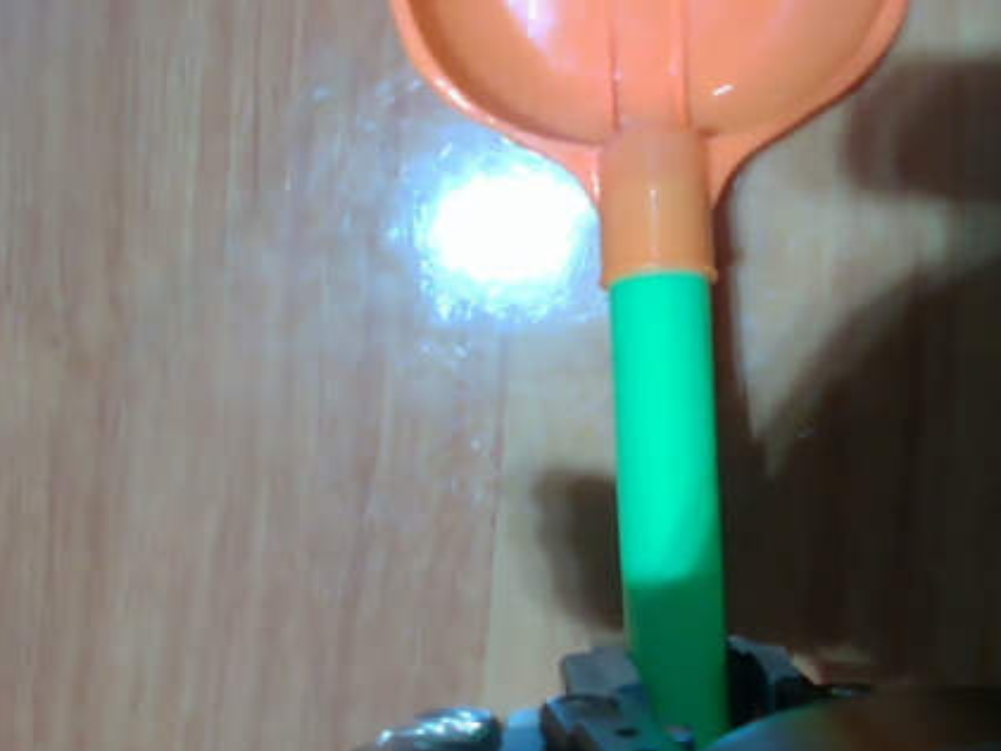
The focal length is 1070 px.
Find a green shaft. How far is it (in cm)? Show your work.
Position in the image: (664, 324)
Opposite edges: (618, 512), (720, 507)
Size in pixels = sqrt((720 - 618)^2 + (512 - 507)^2) = 102 px
True size ≈ 1.7 cm
Depth = focal length * true size / size in pixels = 1070 * 1.7 / 102 = 17.8 cm
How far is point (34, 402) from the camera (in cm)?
28.0
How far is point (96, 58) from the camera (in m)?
0.259
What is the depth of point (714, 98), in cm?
20.4
